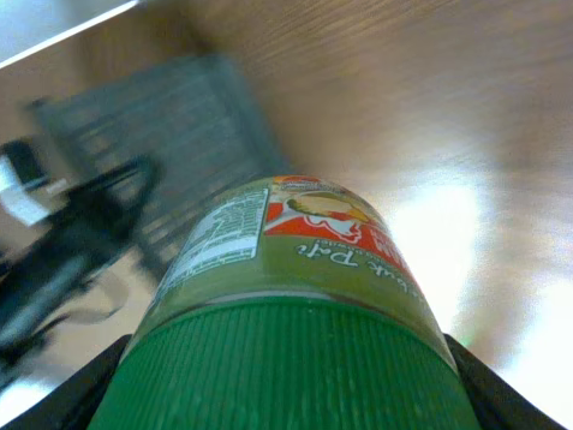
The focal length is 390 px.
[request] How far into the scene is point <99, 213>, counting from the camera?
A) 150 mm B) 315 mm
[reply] B) 315 mm
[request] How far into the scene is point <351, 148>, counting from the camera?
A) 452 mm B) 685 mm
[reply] A) 452 mm
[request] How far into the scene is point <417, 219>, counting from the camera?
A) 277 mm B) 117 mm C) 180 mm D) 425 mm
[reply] D) 425 mm
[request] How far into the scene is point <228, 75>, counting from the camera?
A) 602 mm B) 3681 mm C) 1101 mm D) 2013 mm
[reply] A) 602 mm
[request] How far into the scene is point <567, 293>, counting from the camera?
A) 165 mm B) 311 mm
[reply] B) 311 mm
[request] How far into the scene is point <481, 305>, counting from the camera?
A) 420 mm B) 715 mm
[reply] A) 420 mm
